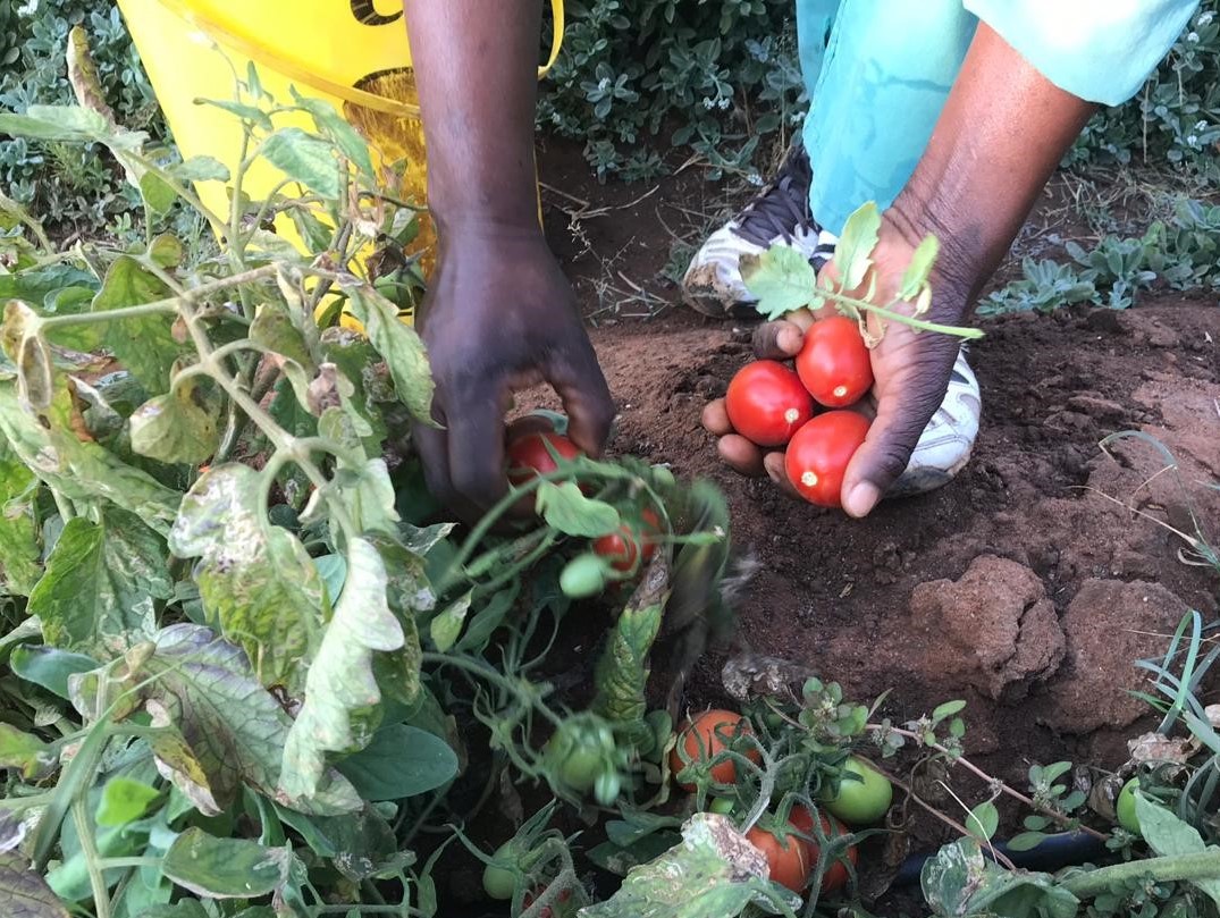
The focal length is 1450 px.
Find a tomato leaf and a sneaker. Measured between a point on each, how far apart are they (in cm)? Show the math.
Tomato leaf: at (202, 717), depth ≈ 53.3 cm
Sneaker: at (755, 239), depth ≈ 108.7 cm
Offset in the image plane ≈ 36.7 cm
Depth offset = 108.7 − 53.3 = 55.4 cm
Straight-line distance = √(offset in the image plane² + depth offset²) = √(36.7² + 55.4²) = 66.5 cm
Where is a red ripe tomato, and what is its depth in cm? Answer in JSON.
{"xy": [824, 455], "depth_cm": 79.6}
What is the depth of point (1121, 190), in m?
1.19
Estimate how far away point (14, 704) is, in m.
0.62
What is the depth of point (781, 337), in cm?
84.5
